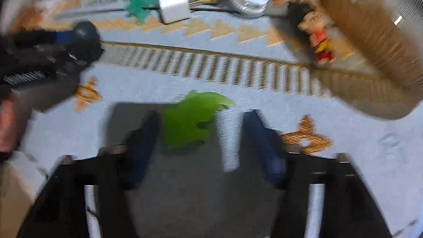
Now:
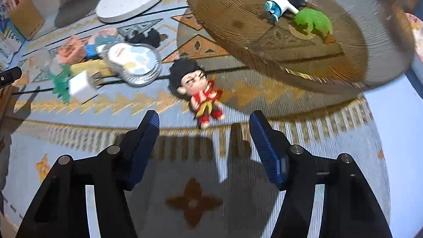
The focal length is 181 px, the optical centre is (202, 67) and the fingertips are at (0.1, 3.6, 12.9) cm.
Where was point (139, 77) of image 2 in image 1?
[253, 7]
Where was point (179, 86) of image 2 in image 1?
[300, 22]
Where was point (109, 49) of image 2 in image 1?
out of view
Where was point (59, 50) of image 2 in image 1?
out of view
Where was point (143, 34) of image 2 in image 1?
out of view
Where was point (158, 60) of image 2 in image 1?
out of view
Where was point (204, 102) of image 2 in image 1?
[323, 41]
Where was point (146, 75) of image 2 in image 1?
[259, 7]
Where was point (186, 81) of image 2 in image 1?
[309, 19]
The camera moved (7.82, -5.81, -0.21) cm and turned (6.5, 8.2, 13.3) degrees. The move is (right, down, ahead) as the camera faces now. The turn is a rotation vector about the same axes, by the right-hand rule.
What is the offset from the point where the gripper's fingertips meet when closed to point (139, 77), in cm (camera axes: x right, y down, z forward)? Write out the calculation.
Same point in image 1: (253, 7)
Lens distortion: too large to triangulate
Depth by eye ~ 18.1 cm
Right of the camera ~ -6.5 cm
Down from the camera ~ 1.1 cm
Offset = (right, down, depth) - fingertips = (-6.5, 1.1, 18.1) - (0.1, 3.6, 12.9) = (-6.6, -2.5, 5.2) cm
Is that point where the fingertips would close? no
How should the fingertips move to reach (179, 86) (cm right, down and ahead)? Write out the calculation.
Same point in image 1: (300, 22)
Lens distortion: too large to triangulate
Depth by eye ~ 15.9 cm
Right of the camera = (x - centre x) * depth / focal length = (179 - 202) * 15.9 / 181 = -2.0 cm
Down from the camera = (y - centre y) * depth / focal length = (86 - 67) * 15.9 / 181 = 1.7 cm
Offset = (right, down, depth) - fingertips = (-2.0, 1.7, 15.9) - (0.1, 3.6, 12.9) = (-2.1, -1.9, 3.0) cm
Is that point where the fingertips would close? no
